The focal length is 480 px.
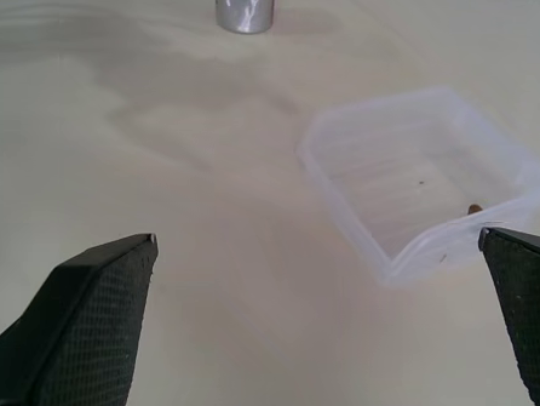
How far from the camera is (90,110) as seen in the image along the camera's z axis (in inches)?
13.62

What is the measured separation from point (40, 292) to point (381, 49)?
0.423 meters

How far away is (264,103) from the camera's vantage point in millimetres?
364

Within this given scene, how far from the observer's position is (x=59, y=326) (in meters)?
0.064

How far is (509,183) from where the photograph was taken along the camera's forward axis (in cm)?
31.7

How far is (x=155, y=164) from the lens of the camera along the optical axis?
1.023ft

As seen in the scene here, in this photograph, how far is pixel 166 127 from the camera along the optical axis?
0.337 m

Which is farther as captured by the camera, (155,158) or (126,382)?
(155,158)

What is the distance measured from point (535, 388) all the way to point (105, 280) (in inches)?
2.95

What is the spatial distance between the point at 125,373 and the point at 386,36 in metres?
0.442

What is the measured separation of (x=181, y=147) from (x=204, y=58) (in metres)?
0.115

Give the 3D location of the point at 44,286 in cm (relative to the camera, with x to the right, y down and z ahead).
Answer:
(-3.4, 1.2, 7.2)

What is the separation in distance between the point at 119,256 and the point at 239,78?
321mm

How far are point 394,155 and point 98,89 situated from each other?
22.4 centimetres

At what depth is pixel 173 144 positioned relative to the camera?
326 mm

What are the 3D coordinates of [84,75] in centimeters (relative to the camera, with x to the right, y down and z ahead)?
(-14.4, -9.9, 37.4)

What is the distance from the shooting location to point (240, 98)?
0.367 meters

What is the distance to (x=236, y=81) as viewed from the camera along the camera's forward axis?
38.3 cm

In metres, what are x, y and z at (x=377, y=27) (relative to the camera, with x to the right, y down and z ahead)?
(0.106, -0.174, 0.469)
